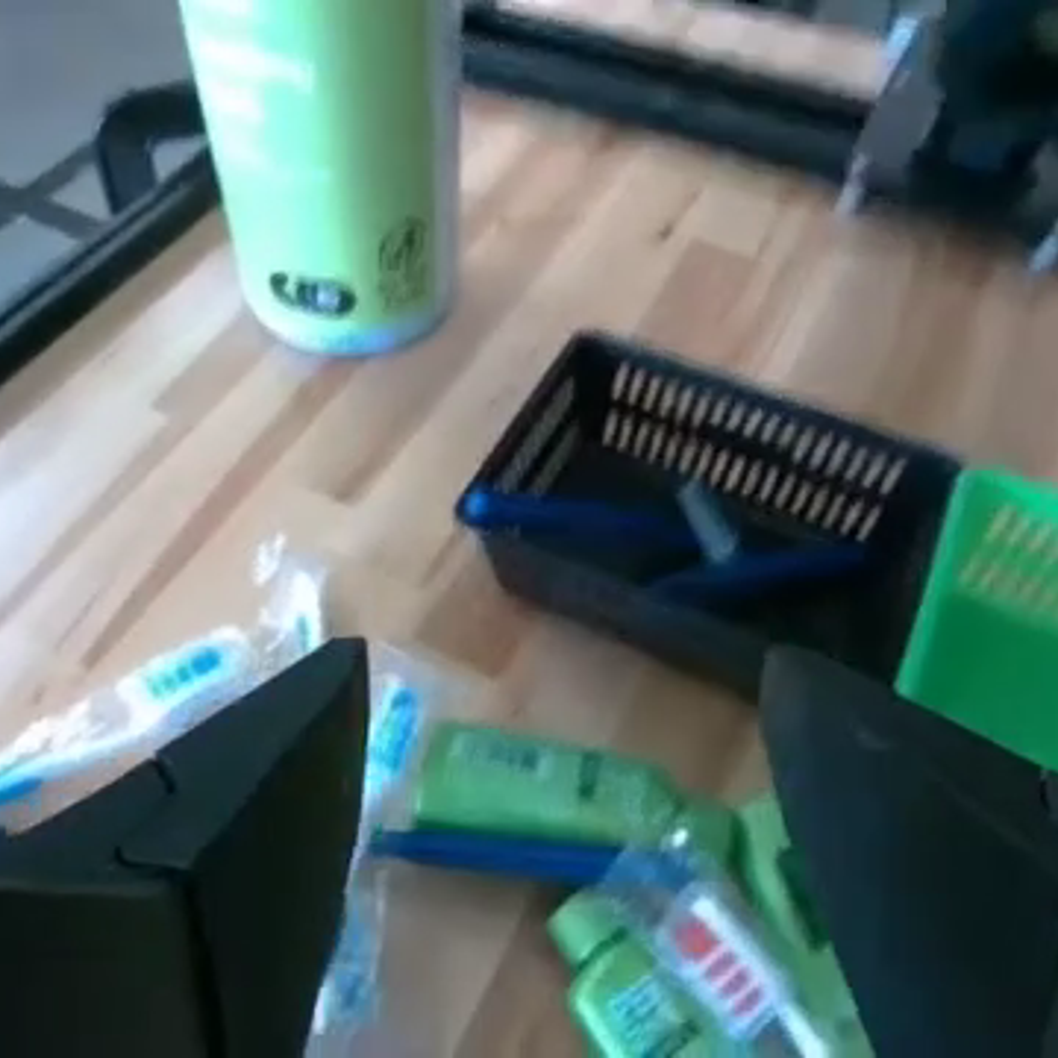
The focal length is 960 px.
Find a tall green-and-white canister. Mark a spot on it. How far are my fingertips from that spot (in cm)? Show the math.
Where the fingertips would meet: pixel (570, 702), depth ≈ 11.0 cm
Tall green-and-white canister: pixel (324, 163), depth ≈ 37.2 cm
Ahead = object depth - fingertip depth = 37.2 - 11.0 = 26.2 cm
Right of the fingertips ≈ -7.2 cm
Down from the fingertips ≈ -16.5 cm
Distance = sqrt(ahead^2 + right^2 + down^2) = sqrt(26.2^2 + (-7.2)^2 + (-16.5)^2) = 31.8 cm
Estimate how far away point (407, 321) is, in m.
0.445
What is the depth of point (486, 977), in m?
0.284
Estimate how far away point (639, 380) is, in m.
0.384
